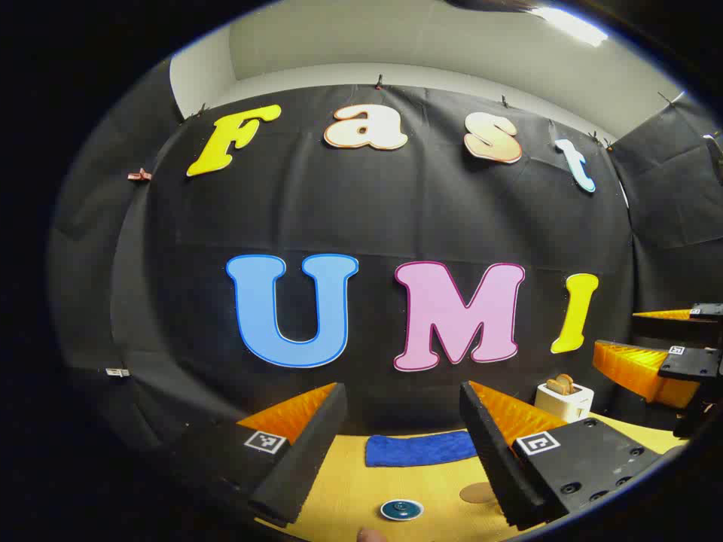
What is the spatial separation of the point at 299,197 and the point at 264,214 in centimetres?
10.0

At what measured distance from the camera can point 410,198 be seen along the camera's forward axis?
578 millimetres

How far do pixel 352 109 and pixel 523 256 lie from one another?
2.383 ft

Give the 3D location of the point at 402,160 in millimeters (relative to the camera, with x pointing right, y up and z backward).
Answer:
(98, 338, -589)

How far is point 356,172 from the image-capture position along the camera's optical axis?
586mm

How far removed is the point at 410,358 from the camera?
559 mm

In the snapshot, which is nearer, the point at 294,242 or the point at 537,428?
the point at 537,428

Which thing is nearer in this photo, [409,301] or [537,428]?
[537,428]

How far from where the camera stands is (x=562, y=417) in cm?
38.6

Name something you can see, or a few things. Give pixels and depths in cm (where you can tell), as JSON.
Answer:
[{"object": "brown coaster", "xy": [478, 493]}, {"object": "white toaster", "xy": [564, 398], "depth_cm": 42.3}, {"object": "yellow table", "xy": [436, 482]}, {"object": "teacup lid", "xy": [401, 510]}, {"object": "blue cloth", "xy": [417, 449], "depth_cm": 52.5}]

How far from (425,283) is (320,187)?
0.376 metres

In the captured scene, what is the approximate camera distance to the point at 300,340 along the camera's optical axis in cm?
54.9

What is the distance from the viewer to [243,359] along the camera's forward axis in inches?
22.11

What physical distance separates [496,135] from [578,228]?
1.463 feet

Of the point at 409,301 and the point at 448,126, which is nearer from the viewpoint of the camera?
the point at 409,301

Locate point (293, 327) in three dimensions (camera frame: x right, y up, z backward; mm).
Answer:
(-165, -147, -550)

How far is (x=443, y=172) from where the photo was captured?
58.5 cm

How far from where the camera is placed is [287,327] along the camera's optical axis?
1.801 ft
